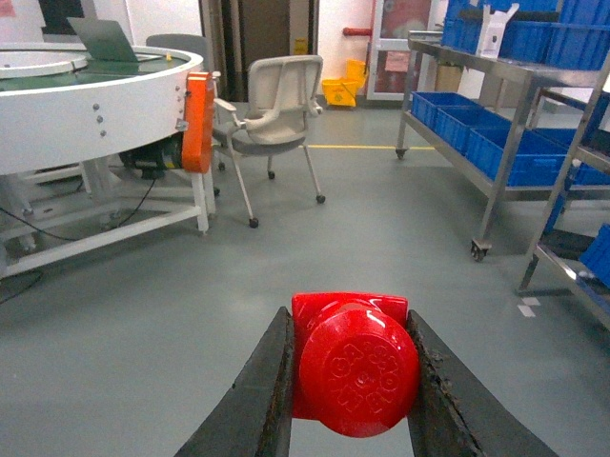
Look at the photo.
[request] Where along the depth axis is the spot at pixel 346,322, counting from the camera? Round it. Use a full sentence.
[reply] Seen from the camera, the spot at pixel 346,322 lies at a depth of 8 centimeters.
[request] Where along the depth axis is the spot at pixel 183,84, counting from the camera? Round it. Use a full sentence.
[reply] Seen from the camera, the spot at pixel 183,84 lies at a depth of 162 centimeters.
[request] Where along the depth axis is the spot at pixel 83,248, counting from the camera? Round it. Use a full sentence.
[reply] Seen from the camera, the spot at pixel 83,248 lies at a depth of 167 centimeters.
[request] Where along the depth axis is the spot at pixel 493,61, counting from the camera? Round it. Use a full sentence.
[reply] Seen from the camera, the spot at pixel 493,61 lies at a depth of 174 centimeters.
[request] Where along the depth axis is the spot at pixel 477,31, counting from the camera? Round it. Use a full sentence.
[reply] Seen from the camera, the spot at pixel 477,31 lies at a depth of 209 centimeters.
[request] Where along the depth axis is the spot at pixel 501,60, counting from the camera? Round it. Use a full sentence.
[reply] Seen from the camera, the spot at pixel 501,60 lies at a depth of 186 centimeters.
